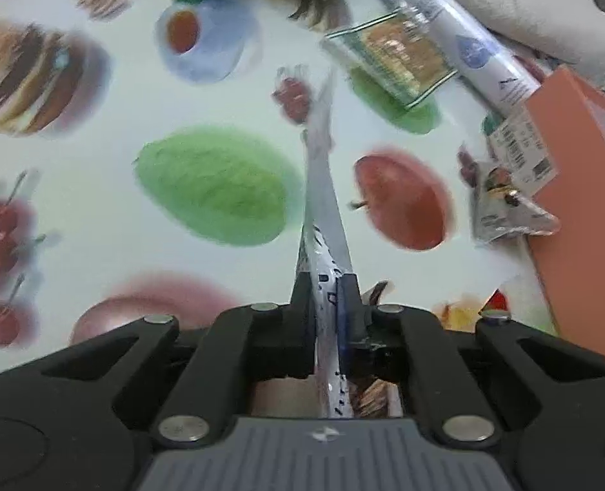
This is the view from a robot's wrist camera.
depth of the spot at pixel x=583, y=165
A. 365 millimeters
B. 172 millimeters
A. 365 millimeters
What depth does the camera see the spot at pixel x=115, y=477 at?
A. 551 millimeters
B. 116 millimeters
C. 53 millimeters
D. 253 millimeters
C. 53 millimeters
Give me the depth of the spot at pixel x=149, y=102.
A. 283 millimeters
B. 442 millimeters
A. 283 millimeters
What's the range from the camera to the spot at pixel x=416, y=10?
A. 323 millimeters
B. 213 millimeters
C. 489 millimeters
C. 489 millimeters
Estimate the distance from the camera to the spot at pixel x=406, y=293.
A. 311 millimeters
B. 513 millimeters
A. 311 millimeters
